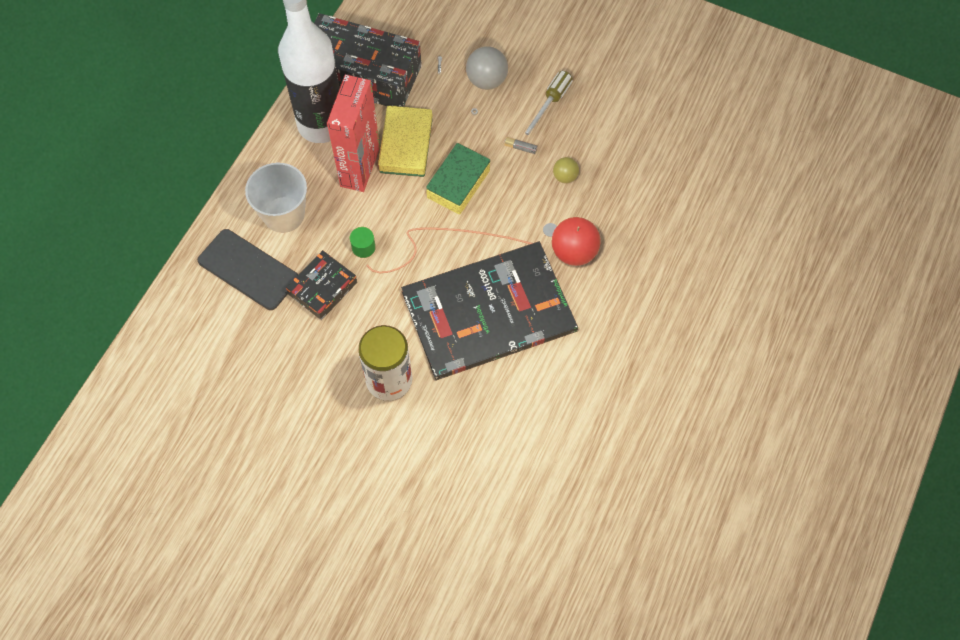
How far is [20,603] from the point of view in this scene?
1.474 m

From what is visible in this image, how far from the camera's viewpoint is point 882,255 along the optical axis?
1.689 metres

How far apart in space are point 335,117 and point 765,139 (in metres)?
0.677

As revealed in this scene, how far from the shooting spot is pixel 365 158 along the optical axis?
168.3 centimetres

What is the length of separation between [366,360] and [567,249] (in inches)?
13.66

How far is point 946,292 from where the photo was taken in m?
1.664

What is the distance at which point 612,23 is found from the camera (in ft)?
6.103

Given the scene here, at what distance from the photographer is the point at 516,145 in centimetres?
174.9

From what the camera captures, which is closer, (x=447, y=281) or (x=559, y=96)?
(x=447, y=281)

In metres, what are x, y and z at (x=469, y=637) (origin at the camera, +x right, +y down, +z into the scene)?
(-0.014, 0.410, 1.460)

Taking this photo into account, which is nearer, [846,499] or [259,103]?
[846,499]

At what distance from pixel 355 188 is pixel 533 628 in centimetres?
70.2

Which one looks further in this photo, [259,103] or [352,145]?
[259,103]

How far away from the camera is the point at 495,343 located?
5.278 feet

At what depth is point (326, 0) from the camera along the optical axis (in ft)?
8.882

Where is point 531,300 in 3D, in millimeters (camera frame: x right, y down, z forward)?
(74, -28, 1636)

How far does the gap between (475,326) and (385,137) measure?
1.122ft
